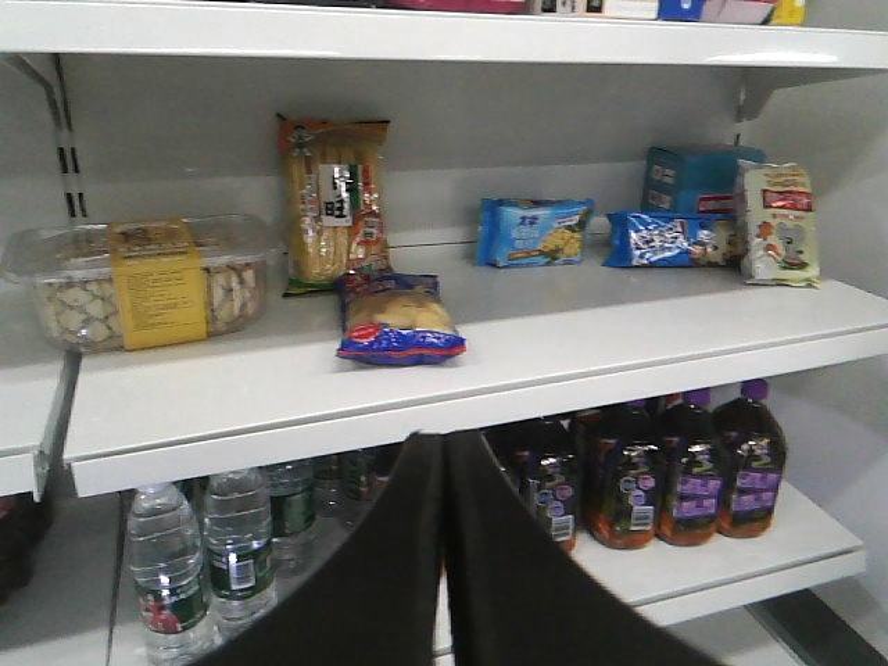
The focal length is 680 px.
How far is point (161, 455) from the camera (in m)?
0.501
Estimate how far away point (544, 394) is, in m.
0.611
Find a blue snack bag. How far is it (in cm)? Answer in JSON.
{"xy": [525, 232], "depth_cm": 87.0}
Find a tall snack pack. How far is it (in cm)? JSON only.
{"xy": [747, 426], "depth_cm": 83.3}
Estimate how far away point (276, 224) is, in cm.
83.0
